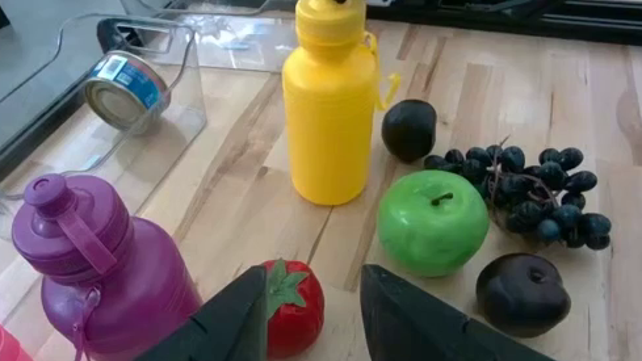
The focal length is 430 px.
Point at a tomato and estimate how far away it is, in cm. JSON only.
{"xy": [288, 309], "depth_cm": 27.4}
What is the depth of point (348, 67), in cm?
30.3
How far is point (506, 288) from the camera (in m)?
0.284
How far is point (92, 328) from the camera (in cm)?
19.3
